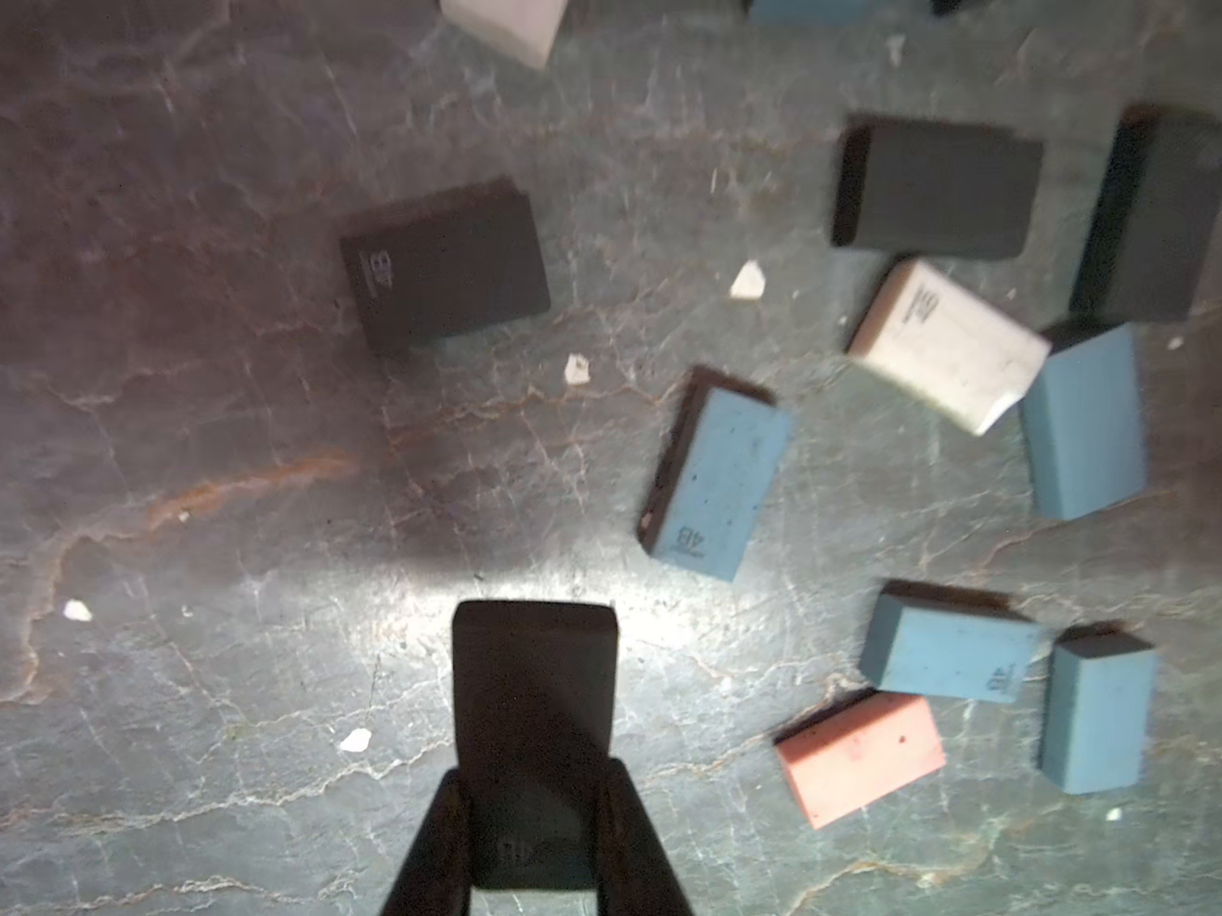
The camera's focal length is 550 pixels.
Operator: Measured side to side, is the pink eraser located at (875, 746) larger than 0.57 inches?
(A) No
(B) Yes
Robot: B
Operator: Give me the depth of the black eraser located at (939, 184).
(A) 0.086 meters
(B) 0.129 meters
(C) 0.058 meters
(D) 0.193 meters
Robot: B
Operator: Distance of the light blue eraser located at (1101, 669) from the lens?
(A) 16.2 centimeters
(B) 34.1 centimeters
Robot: A
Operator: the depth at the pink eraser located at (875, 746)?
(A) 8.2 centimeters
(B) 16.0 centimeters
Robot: B
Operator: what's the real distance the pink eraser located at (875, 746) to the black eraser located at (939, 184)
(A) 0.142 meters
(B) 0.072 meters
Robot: A
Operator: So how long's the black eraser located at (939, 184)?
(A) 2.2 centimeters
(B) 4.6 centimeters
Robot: B
